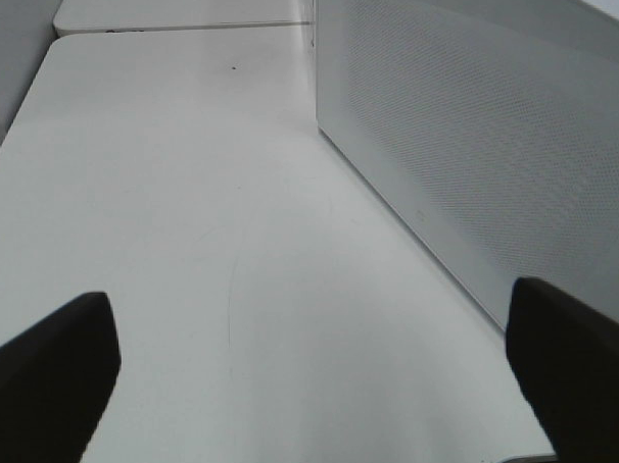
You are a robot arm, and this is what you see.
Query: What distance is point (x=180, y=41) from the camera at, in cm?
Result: 66.6 cm
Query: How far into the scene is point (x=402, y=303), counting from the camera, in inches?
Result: 16.3 in
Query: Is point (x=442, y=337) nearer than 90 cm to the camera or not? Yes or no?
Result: yes
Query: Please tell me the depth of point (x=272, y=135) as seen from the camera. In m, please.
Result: 0.547 m
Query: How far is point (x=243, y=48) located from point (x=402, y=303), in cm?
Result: 41.5 cm
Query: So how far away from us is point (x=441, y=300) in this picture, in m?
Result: 0.416 m
